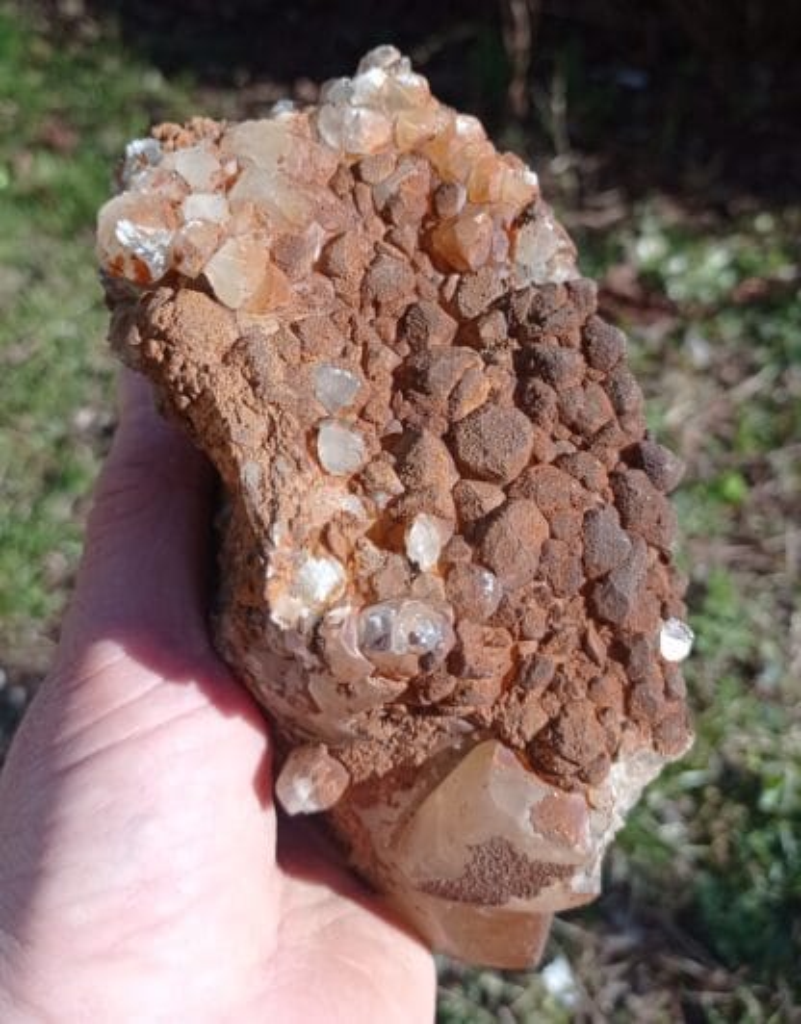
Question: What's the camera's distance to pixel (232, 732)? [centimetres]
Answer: 40.3

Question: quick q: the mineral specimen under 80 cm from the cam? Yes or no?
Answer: Yes.

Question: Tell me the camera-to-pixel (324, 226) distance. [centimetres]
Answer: 38.4

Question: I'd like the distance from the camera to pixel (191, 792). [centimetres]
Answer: 40.2

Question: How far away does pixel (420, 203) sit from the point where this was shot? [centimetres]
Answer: 39.2

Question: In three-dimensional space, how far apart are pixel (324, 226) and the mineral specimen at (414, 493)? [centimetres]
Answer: 5.3

